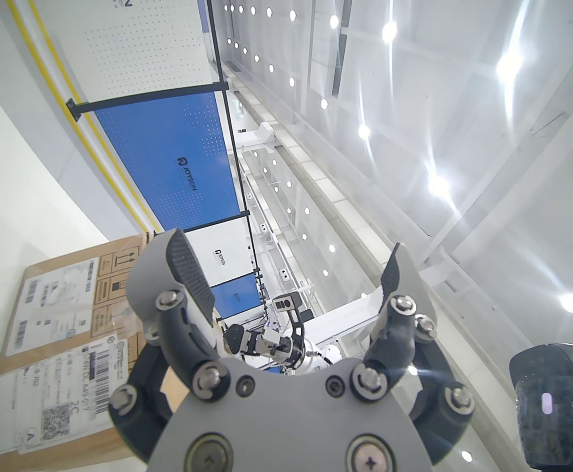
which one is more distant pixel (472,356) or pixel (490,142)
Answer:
Pixel (472,356).
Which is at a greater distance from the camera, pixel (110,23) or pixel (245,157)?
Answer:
Pixel (245,157).
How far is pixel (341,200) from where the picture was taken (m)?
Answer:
9.07 m.
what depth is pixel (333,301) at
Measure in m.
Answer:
8.73 m.
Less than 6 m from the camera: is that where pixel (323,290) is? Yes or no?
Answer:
No.
